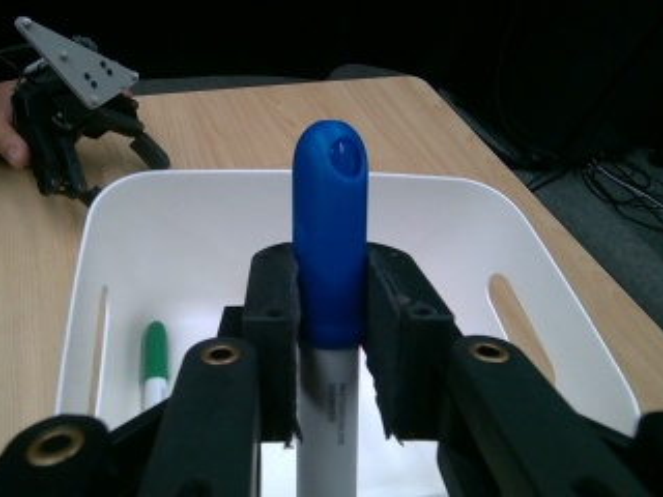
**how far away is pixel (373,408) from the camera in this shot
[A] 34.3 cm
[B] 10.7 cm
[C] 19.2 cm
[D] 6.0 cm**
A

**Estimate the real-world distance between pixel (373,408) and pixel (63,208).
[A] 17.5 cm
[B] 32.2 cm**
B

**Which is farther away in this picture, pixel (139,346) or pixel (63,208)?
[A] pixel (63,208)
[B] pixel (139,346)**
A

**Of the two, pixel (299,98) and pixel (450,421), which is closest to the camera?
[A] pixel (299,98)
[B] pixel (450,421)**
B

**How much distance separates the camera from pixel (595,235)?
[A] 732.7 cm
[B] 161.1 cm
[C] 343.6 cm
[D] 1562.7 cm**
B

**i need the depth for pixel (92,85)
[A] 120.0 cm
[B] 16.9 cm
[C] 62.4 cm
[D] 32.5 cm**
D

